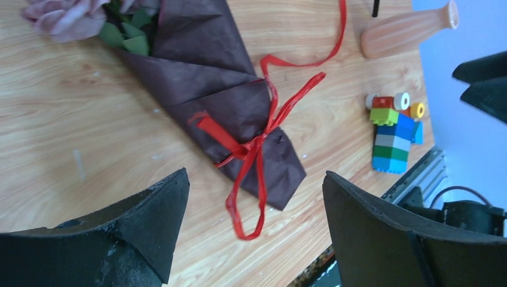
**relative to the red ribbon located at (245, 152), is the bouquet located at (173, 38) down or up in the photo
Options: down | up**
up

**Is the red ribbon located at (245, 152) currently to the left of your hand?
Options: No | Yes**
Yes

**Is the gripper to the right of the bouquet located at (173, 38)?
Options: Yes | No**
Yes

